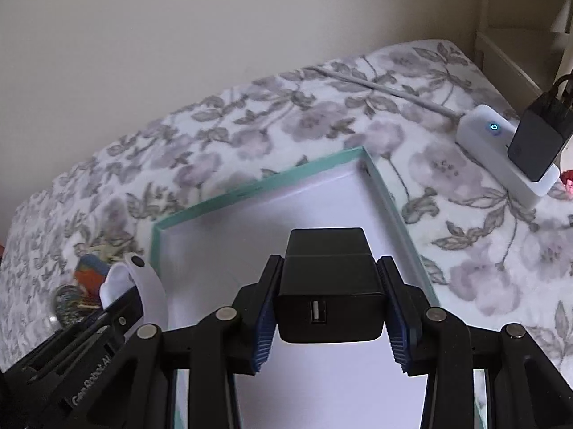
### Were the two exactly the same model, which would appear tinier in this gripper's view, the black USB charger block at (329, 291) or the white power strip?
the white power strip

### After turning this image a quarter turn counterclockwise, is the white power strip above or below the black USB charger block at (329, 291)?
above

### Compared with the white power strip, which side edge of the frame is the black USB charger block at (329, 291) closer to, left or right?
left

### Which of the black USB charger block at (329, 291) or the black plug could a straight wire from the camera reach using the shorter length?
the black USB charger block

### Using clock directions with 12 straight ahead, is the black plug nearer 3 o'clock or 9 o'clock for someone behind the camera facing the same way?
3 o'clock

